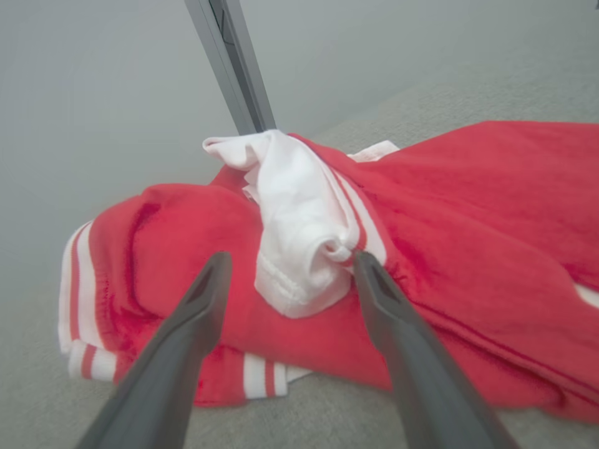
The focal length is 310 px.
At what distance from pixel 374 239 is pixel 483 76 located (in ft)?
0.85

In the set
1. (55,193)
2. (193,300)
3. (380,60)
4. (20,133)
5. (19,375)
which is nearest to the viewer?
(193,300)

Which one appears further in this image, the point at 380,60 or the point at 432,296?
the point at 380,60

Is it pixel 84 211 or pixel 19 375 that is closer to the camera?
pixel 19 375

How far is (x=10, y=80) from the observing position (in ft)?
1.14

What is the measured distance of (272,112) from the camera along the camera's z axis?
0.53 metres

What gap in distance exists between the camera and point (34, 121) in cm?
38.0

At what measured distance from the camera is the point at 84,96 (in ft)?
1.28

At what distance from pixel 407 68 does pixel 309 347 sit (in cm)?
63.3

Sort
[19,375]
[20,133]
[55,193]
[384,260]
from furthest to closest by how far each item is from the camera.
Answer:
[55,193] → [20,133] → [19,375] → [384,260]

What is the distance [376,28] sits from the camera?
0.52 metres

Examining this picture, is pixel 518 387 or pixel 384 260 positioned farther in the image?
pixel 384 260

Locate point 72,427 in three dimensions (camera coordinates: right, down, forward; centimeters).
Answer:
(-9.6, 8.6, 12.6)

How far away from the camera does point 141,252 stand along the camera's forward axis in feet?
0.46

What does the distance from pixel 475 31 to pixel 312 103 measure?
15.09 inches

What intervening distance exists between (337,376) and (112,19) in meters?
0.47

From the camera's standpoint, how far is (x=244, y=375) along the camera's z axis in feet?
0.38

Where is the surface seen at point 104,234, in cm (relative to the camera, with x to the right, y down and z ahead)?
(-9.3, 0.5, 14.5)

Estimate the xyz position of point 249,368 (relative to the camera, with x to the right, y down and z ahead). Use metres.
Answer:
(-0.019, 0.055, 0.118)

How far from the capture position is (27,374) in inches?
6.16

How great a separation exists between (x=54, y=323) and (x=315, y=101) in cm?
50.0

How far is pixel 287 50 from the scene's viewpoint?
19.12 inches

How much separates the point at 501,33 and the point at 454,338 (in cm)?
80.7
